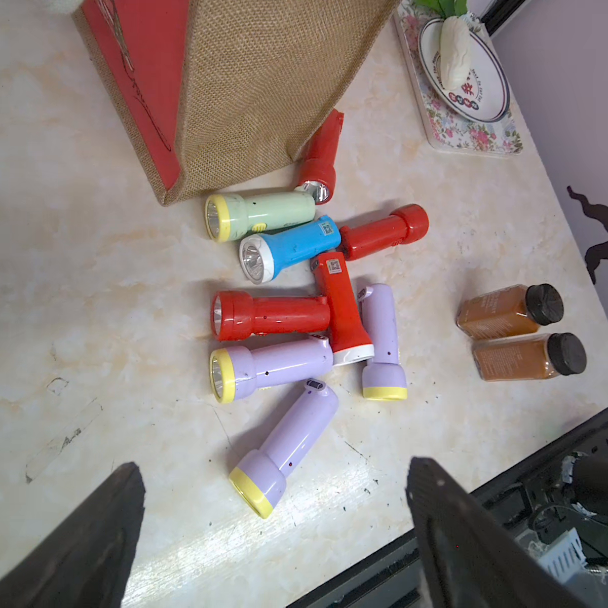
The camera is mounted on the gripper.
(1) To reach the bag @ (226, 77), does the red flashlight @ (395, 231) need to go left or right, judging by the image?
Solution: left
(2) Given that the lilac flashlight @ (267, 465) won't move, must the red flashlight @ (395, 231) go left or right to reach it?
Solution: left
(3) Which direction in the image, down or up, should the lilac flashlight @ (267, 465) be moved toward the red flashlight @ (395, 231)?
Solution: up
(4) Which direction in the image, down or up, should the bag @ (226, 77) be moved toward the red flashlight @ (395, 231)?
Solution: down
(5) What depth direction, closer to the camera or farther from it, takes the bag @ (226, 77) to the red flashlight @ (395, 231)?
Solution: farther
